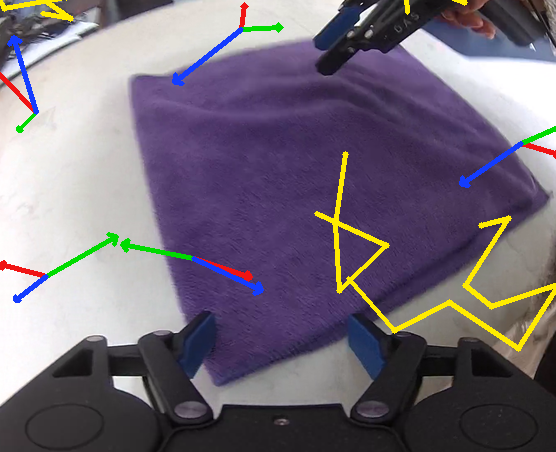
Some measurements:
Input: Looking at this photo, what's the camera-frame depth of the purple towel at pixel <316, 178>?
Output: 21.4cm
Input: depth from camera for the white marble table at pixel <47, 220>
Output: 21.5cm
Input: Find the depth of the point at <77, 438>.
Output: 4.1cm
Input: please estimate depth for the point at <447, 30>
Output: 41.3cm
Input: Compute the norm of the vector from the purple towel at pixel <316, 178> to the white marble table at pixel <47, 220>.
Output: 22.6cm
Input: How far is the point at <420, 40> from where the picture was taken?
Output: 36.9cm
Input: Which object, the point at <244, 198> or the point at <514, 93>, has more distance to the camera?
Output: The point at <514, 93>
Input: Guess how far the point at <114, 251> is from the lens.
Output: 19.5cm
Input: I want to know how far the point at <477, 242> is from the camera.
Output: 18.8cm
